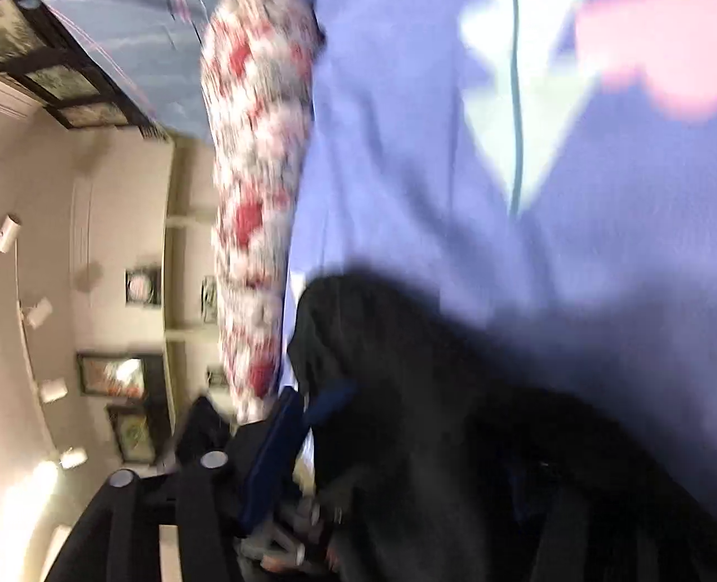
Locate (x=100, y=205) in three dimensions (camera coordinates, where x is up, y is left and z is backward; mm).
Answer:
(672, 1978, -2001)

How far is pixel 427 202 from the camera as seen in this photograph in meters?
0.197

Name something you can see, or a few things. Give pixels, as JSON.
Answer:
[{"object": "pants", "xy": [472, 416]}]

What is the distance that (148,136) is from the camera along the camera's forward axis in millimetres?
2008

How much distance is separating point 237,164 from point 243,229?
113mm

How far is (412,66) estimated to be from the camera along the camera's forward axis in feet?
0.654

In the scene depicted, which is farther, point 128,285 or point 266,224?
point 128,285

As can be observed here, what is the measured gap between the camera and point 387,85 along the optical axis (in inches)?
9.33

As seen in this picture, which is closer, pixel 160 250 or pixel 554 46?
pixel 554 46

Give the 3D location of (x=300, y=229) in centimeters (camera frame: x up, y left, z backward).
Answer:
(9.6, 9.0, -52.0)

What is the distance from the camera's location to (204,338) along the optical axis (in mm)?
2328

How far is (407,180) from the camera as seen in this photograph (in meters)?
0.219

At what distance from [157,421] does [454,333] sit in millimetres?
2886

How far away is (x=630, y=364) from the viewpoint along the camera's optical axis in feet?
0.258

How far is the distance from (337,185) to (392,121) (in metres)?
0.139

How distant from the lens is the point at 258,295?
1.915 ft

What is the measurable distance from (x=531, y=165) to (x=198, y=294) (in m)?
2.537

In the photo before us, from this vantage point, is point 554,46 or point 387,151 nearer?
point 554,46
